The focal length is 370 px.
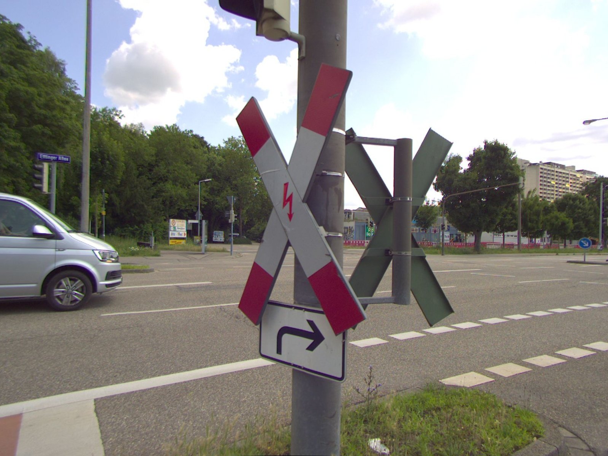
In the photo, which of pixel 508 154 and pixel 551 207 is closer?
pixel 508 154

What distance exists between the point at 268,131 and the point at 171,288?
7.18m

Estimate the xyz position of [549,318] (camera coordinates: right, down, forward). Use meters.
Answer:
(4.23, 1.50, 6.63)

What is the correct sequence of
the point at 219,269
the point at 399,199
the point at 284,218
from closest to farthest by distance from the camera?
the point at 284,218 → the point at 399,199 → the point at 219,269

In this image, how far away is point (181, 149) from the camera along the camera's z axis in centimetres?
5620

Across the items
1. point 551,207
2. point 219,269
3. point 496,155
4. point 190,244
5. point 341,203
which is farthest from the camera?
point 551,207

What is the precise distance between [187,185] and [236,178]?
7.87 meters

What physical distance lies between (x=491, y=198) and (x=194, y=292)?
40.4 meters

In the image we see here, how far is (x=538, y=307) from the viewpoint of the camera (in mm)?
7652

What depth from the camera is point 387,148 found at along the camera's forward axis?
80.8 inches

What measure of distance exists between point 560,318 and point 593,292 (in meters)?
4.29

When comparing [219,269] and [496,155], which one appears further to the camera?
[496,155]

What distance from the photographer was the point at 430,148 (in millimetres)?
2474

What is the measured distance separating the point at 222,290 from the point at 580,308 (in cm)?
736

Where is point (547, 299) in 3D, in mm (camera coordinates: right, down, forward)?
(5439, 1540, 8594)

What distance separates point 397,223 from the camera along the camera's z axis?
228 centimetres

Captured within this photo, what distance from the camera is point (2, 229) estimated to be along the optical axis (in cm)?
585

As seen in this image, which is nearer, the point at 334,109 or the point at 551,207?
the point at 334,109

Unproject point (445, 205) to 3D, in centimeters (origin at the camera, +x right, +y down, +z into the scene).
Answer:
(1554, -235, 4177)

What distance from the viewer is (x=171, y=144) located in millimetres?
53963

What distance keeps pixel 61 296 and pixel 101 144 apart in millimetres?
16657

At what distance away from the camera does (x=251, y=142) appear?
2.00m

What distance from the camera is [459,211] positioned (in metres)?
42.3
